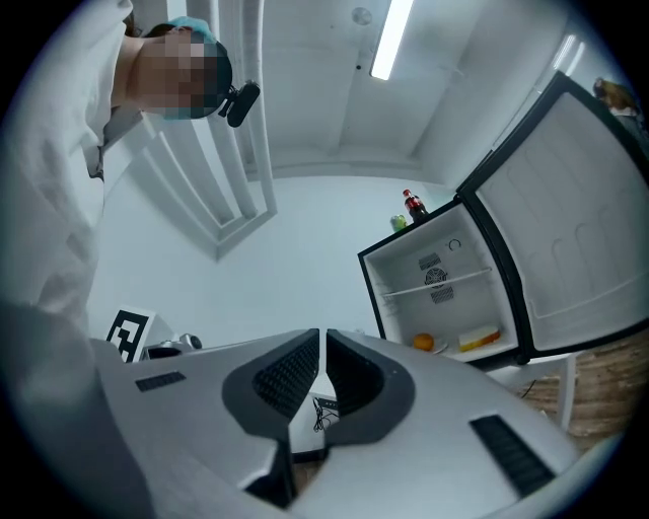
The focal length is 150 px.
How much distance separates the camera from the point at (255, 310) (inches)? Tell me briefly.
In this image, the depth of the point at (255, 310) is roughly 40.1 inches.
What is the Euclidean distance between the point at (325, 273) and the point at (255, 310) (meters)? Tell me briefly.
The distance from the point at (325, 273) to the point at (255, 310) is 0.596 meters.
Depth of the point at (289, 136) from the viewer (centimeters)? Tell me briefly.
The camera sees the point at (289, 136) at a depth of 205.0 centimeters.
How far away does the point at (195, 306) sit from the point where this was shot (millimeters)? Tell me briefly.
The estimated depth of the point at (195, 306) from the camera is 792 millimeters.
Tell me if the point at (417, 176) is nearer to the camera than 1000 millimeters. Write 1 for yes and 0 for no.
0
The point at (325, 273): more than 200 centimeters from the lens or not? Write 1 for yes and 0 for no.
0
